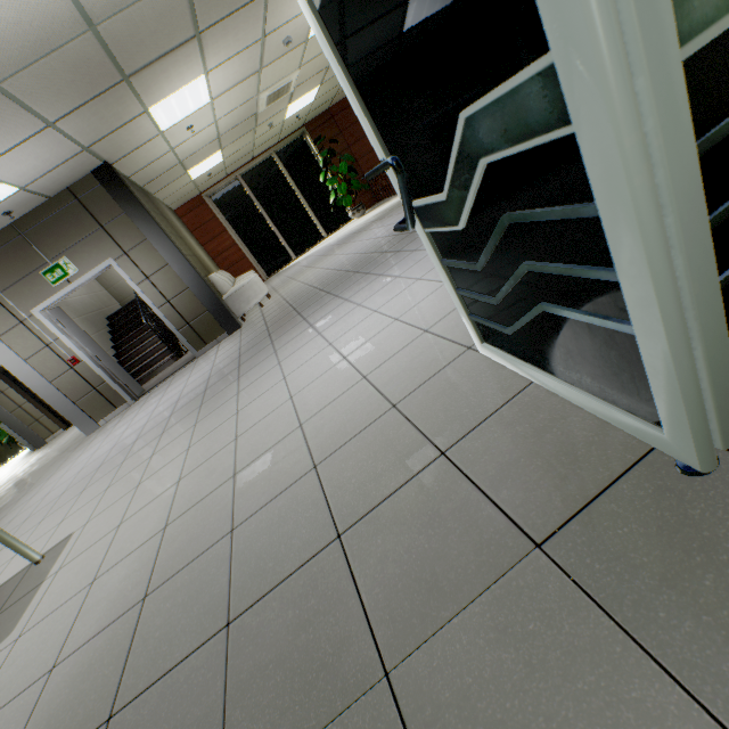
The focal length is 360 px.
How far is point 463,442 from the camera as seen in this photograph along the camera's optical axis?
1398 mm

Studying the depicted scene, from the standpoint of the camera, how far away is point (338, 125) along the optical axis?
12.3 metres

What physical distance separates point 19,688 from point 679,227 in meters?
2.99

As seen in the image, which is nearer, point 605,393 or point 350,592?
point 605,393

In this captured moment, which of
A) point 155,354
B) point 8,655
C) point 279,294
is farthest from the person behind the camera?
point 155,354

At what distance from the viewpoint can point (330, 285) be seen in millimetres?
5453

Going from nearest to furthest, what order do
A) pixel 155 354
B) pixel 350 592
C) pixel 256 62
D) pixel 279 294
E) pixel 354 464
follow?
pixel 350 592
pixel 354 464
pixel 256 62
pixel 279 294
pixel 155 354

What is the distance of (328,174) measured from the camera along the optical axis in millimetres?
12648

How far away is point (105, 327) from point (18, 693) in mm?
9993

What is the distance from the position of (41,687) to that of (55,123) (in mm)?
5361

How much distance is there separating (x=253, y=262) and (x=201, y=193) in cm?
256

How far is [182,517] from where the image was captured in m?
2.17

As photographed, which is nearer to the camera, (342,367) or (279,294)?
(342,367)

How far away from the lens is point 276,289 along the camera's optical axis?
351 inches

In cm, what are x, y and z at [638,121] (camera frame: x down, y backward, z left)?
(-37, -55, -41)

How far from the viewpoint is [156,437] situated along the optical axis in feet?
13.0

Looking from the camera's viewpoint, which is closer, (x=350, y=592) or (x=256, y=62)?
(x=350, y=592)

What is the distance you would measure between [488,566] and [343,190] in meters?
12.1

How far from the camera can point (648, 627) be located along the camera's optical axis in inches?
28.5

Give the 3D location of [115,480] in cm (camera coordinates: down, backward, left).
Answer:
(113, -355, 242)

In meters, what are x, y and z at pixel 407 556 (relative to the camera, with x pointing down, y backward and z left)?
(0.60, -1.14, -0.13)

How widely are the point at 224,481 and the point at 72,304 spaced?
9.52 metres

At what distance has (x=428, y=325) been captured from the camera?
7.94 feet
